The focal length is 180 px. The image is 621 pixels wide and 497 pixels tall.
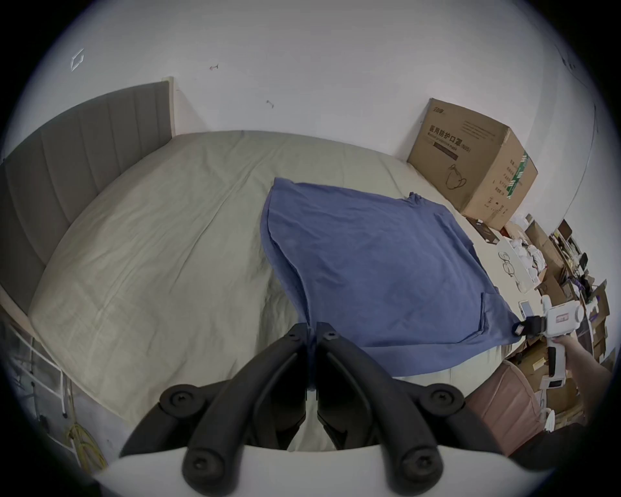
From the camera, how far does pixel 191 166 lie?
480mm

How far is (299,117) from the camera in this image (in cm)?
85.3

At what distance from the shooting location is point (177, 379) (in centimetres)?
14.1

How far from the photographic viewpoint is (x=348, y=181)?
0.56 metres

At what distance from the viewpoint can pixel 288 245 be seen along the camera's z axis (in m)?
0.31

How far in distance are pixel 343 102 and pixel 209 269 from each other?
3.473 feet

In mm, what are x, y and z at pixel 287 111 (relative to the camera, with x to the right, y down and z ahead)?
(-126, -755, 820)

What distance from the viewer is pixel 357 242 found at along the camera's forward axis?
345mm

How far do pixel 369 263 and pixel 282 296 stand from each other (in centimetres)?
16.3

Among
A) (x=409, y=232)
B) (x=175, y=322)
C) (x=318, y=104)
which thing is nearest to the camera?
(x=175, y=322)

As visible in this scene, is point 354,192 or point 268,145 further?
point 268,145

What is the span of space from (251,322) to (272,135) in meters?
0.93

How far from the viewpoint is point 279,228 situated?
33.6cm

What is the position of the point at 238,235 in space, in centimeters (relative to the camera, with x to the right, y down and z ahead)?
(-12.9, -2.6, 31.2)

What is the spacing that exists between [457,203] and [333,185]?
0.67 meters

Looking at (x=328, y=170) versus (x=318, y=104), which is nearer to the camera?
(x=328, y=170)

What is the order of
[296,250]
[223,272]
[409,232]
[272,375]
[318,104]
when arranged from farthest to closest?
[318,104] → [409,232] → [296,250] → [223,272] → [272,375]

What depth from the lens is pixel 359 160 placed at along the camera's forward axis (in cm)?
75.2

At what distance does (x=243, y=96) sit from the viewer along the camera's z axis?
28.40 inches

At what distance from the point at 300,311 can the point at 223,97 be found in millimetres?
1117

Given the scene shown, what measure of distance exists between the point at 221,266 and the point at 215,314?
0.258 ft

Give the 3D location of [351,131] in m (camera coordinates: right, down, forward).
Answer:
(0.239, -0.697, 0.932)

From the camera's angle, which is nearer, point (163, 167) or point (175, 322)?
point (175, 322)
